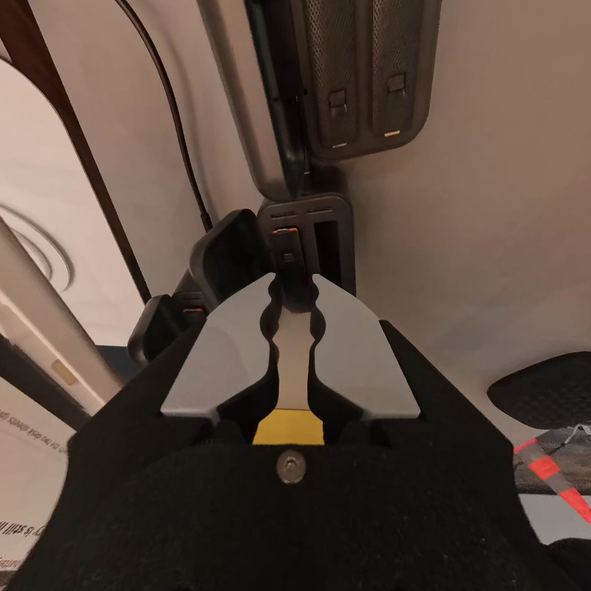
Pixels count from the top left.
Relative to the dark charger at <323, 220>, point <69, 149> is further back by 2 centimeters.
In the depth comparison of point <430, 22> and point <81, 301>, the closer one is point <430, 22>.
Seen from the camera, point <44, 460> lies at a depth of 12 centimeters.
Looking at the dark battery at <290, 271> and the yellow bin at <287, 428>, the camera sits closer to the dark battery.
